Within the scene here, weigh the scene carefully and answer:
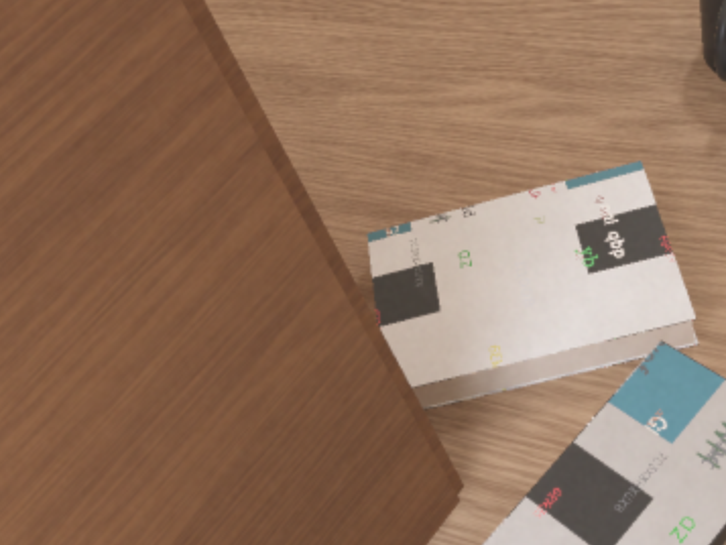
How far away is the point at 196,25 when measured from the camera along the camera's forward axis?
321 mm

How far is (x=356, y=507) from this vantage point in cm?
50.4

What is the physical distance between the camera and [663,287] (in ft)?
1.946

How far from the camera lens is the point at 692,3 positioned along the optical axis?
2.496 ft

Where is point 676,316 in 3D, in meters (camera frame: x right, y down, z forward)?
(0.177, 0.025, 0.580)

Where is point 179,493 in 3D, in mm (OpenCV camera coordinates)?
(-70, 84, 401)

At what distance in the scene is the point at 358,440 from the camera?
481 mm

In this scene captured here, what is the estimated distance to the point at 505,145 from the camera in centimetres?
73.4

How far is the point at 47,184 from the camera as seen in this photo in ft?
0.989

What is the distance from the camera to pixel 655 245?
24.09 inches

